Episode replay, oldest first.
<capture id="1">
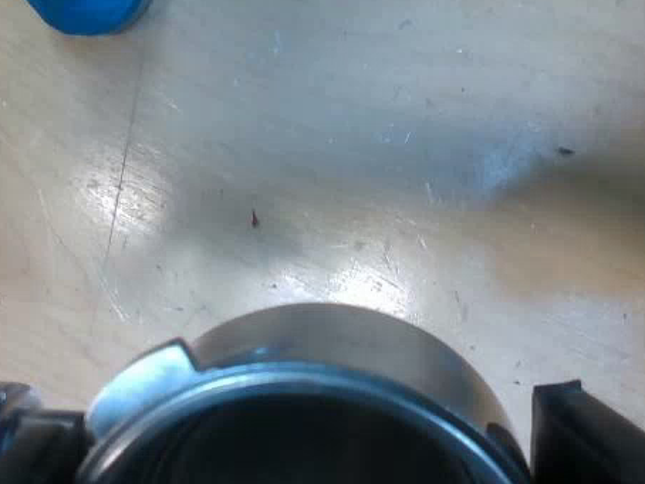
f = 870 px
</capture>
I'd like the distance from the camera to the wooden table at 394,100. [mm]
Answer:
Approx. 274 mm.
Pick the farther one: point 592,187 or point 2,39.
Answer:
Point 2,39.
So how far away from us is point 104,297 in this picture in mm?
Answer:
Approx. 321 mm.
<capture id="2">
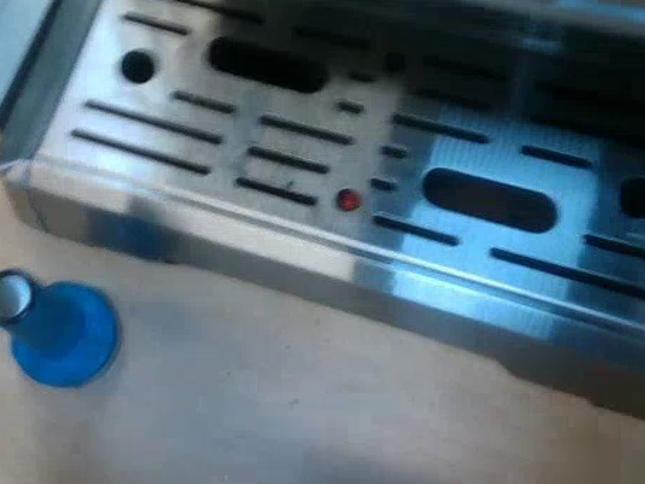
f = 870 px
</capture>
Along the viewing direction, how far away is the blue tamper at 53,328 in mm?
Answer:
Approx. 366 mm.
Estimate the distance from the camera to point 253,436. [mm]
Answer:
Approx. 386 mm.
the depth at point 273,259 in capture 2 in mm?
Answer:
Approx. 360 mm.
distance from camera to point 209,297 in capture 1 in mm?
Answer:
Approx. 306 mm.
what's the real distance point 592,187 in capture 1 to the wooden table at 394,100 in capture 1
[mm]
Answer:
Approx. 65 mm.
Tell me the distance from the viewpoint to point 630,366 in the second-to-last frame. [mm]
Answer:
Approx. 261 mm.
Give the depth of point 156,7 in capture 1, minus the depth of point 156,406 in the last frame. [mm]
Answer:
-97 mm.
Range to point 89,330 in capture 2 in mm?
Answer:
Approx. 390 mm.
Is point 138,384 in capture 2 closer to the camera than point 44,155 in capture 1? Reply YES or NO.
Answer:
NO.
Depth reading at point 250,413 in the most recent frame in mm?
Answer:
Approx. 390 mm.
